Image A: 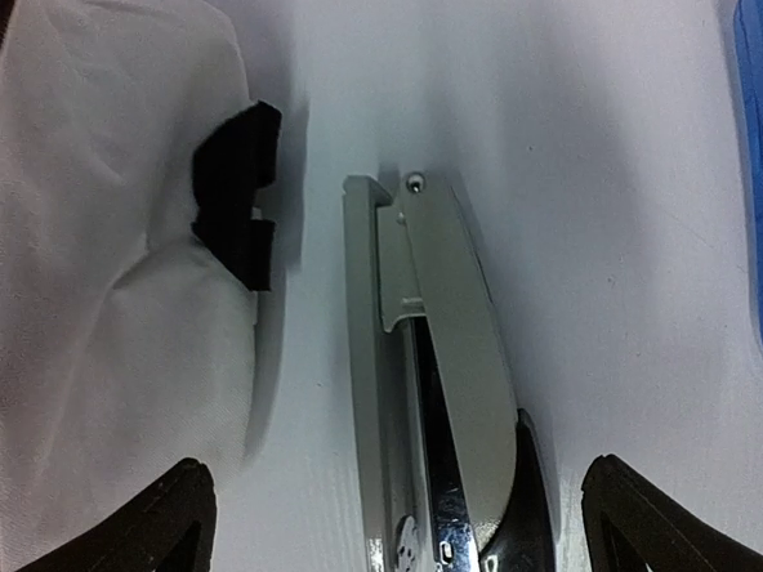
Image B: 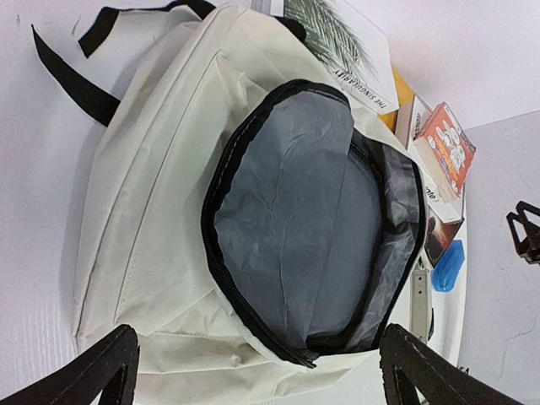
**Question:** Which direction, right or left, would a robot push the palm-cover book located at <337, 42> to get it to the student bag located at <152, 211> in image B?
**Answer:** left

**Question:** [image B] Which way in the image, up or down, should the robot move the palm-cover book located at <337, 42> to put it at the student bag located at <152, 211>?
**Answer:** down

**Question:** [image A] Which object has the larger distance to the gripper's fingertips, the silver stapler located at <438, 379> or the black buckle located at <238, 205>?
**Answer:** black buckle

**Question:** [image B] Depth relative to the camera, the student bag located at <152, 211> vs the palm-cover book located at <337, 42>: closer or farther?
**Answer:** closer

